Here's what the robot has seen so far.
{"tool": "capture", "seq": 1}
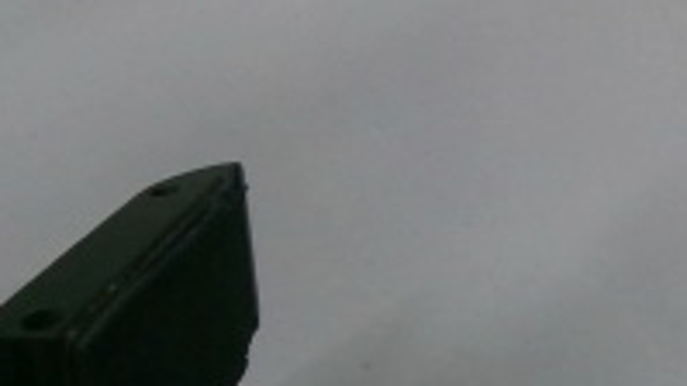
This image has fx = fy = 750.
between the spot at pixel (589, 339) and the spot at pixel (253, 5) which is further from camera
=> the spot at pixel (253, 5)
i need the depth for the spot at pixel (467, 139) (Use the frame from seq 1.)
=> around 15.6cm
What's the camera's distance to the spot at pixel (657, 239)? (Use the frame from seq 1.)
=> around 13.9cm
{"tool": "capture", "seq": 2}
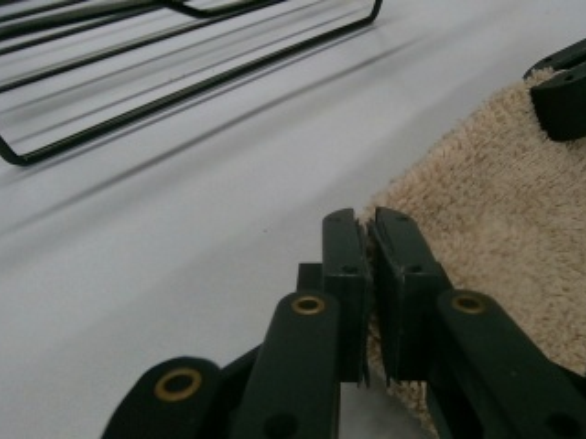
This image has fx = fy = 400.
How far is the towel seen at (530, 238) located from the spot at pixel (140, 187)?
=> around 14.6cm
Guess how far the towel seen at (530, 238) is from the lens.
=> around 13.4cm
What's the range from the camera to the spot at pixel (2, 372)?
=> around 12.1cm
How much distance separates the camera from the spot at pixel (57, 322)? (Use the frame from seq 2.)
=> around 12.9cm
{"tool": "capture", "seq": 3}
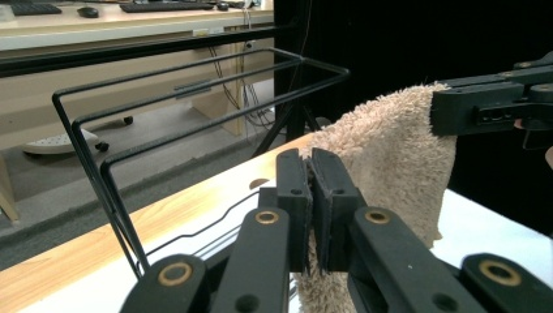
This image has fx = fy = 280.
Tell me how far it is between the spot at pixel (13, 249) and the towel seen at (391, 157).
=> around 145.9cm
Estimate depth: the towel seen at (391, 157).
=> around 16.0cm
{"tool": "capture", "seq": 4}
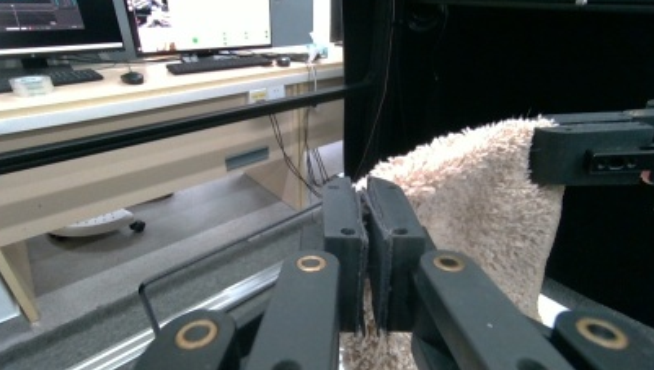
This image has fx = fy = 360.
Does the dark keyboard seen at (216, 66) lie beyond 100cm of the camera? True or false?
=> true
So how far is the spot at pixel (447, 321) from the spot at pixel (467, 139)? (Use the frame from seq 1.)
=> around 4.1cm
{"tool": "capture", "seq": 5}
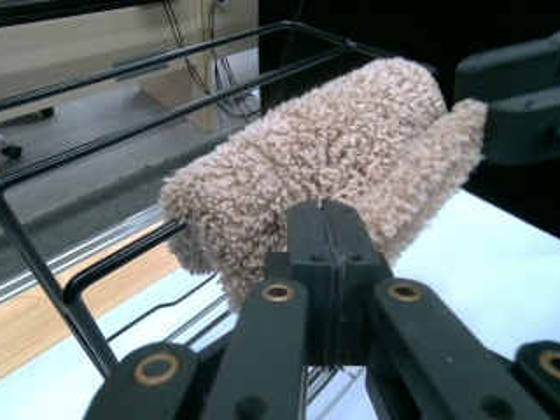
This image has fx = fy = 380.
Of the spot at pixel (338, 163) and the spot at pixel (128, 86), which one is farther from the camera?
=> the spot at pixel (128, 86)
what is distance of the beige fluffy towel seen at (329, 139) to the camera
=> around 13.6cm
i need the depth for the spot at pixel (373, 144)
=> around 14.0cm
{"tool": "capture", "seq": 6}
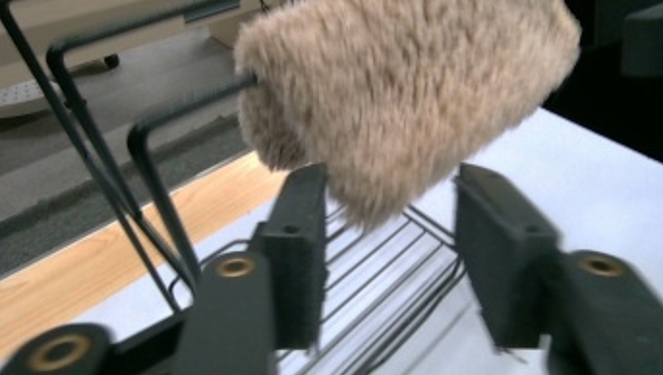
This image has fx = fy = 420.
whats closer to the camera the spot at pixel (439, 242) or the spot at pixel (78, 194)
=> the spot at pixel (439, 242)
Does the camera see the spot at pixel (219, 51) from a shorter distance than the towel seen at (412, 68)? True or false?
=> false
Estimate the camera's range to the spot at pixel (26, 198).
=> around 128.2cm
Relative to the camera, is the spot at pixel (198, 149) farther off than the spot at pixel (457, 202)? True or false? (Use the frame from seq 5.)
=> true
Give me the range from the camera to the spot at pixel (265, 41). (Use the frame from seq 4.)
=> around 172.4cm
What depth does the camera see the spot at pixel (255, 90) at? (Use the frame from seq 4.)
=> around 141.1cm
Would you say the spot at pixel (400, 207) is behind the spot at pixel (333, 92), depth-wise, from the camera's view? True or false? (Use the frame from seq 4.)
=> false
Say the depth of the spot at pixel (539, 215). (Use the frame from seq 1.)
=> around 14.5cm
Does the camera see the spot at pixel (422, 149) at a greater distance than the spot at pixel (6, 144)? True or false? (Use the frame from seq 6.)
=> false
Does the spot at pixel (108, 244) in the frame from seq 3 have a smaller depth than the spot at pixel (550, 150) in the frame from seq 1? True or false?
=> false
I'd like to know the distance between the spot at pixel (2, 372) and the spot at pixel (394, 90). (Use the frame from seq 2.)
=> around 19.4cm
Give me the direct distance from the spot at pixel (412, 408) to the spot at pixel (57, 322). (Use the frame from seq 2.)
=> around 10.9cm
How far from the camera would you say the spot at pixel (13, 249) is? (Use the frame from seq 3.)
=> around 108.0cm
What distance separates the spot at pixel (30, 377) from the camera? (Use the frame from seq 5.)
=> around 32.6cm
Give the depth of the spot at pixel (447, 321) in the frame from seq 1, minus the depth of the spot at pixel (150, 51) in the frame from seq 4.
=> -130.2cm
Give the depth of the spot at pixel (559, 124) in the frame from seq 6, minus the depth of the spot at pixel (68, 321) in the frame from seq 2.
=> 40.2cm
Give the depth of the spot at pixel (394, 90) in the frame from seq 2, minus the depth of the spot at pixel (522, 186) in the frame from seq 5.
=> -97.6cm
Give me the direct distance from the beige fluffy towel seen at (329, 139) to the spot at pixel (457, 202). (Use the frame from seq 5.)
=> around 47.1cm
